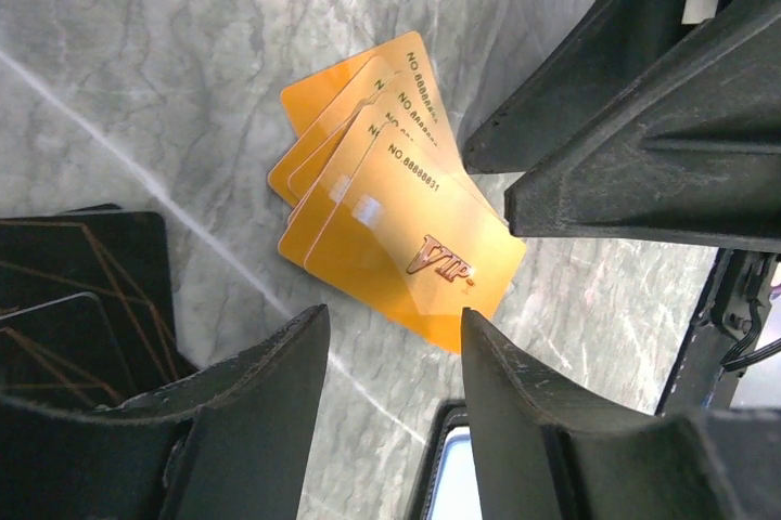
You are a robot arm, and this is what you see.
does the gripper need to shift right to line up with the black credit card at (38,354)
Nope
